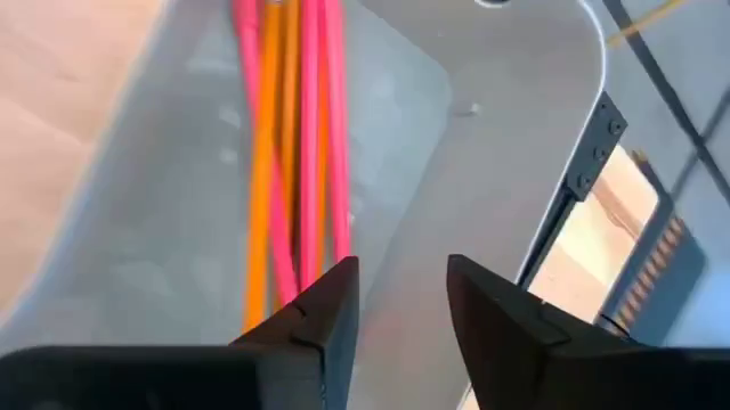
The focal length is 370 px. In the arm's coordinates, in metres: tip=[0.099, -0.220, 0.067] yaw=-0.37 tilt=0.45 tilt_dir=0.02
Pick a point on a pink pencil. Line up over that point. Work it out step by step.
Pink pencil: at (310, 228)
Spot straight below the gripper: (328, 220)
Error right in the image ≈ -0.010 m
Error up in the image ≈ -0.002 m
Image right, in the arm's axes = (cos(yaw), sin(yaw)) = (cos(-0.37), sin(-0.37)) = (0.932, -0.362)
Image up, in the arm's axes = (-sin(yaw), cos(yaw)) = (0.362, 0.932)
Move = error right * image right + error up * image up = -0.010 * (0.932, -0.362) + (-0.002) * (0.362, 0.932) = (-0.010, 0.002) m
New position = tip + move = (0.099, -0.220) + (-0.010, 0.002) = (0.089, -0.218) m
Length of the move = sqrt((-0.010)^2 + 0.002^2) = 0.010 m
Lined up already (within 0.02 m)? 0.010 < 0.02, so yes
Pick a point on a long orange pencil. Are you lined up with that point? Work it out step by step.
Long orange pencil: at (267, 78)
Spot straight below the gripper: (328, 220)
Error right in the image ≈ -0.024 m
Error up in the image ≈ 0.062 m
Image right, in the arm's axes = (cos(yaw), sin(yaw)) = (cos(-0.37), sin(-0.37)) = (0.932, -0.362)
Image up, in the arm's axes = (-sin(yaw), cos(yaw)) = (0.362, 0.932)
Move = error right * image right + error up * image up = -0.024 * (0.932, -0.362) + 0.062 * (0.362, 0.932) = (0.000, 0.066) m
New position = tip + move = (0.099, -0.220) + (0.000, 0.066) = (0.099, -0.154) m
Length of the move = sqrt(0.000^2 + 0.066^2) = 0.066 m
Lined up (within 0.02 m)? 0.066 >= 0.02, so no
